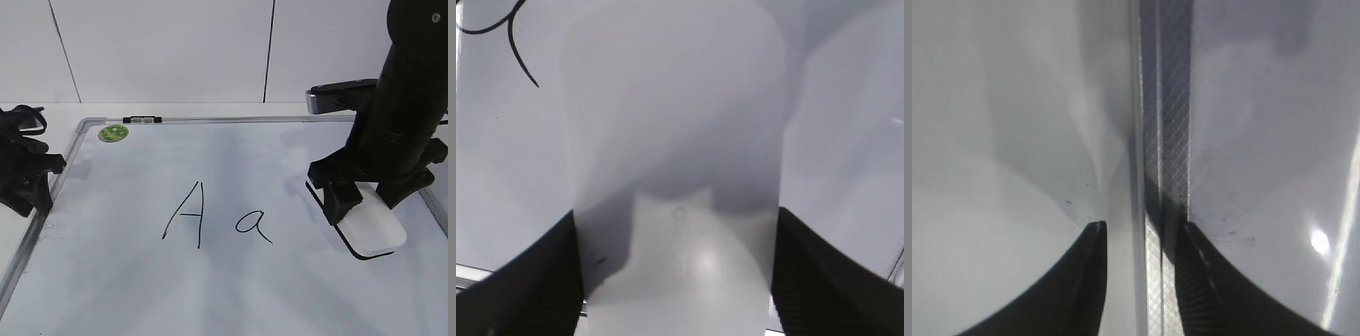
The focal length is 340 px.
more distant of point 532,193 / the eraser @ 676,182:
point 532,193
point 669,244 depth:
10.5 cm
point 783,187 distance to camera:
21.6 cm
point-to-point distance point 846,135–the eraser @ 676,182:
14.4 cm
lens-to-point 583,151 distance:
9.6 cm
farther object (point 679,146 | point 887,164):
point 887,164
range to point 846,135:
20.2 cm
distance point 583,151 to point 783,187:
15.2 cm
